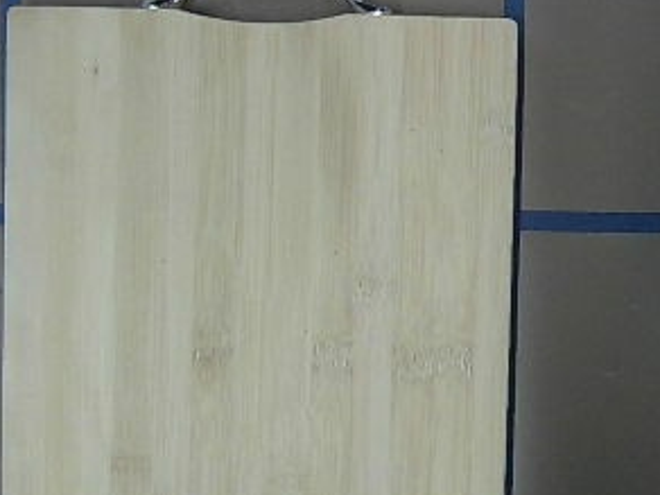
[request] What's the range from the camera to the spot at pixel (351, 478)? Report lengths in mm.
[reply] 502 millimetres
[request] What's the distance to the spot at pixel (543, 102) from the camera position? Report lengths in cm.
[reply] 49.2 centimetres
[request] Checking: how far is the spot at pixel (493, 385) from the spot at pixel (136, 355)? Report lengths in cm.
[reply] 17.1 centimetres
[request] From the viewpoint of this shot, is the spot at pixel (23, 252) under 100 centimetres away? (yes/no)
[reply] yes
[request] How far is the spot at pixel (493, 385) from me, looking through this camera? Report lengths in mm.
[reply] 489 millimetres
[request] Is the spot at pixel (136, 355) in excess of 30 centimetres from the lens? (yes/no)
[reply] yes
